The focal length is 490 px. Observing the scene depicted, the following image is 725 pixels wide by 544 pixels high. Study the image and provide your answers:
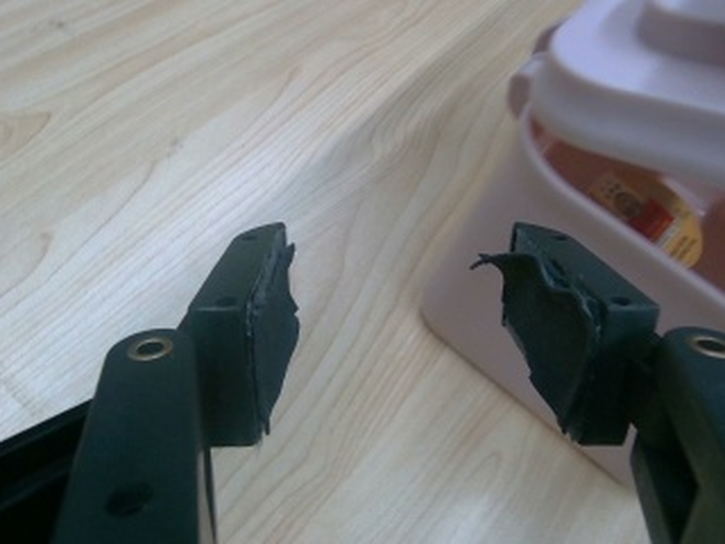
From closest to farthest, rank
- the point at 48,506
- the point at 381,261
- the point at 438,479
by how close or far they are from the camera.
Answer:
the point at 48,506, the point at 438,479, the point at 381,261

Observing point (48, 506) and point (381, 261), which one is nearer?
point (48, 506)

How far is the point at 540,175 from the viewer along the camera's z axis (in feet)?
0.452

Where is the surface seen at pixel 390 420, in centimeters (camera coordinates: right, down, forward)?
(1.3, 6.8, 22.4)

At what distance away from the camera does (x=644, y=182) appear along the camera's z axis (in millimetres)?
288

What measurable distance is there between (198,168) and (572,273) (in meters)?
0.226

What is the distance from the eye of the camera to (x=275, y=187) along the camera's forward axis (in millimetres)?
270

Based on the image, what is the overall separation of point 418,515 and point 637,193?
216 millimetres

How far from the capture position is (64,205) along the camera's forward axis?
9.50 inches

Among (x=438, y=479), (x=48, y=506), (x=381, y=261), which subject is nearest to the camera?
(x=48, y=506)

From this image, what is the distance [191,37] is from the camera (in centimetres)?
30.9

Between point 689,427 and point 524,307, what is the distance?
0.040 m

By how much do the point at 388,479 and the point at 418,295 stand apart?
0.091 metres

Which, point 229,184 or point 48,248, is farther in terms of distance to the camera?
point 229,184

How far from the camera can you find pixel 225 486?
0.651ft

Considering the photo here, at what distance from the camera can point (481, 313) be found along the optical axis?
0.713 ft

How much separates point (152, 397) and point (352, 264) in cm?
19.6

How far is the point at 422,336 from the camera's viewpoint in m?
0.246

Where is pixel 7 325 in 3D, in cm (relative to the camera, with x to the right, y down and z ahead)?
(-15.3, 2.3, 21.1)

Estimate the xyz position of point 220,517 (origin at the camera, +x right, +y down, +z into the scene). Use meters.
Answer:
(-0.056, 0.097, 0.193)

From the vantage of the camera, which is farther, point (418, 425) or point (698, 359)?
point (418, 425)

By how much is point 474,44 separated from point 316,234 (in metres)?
0.209

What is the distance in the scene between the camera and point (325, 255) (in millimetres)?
257
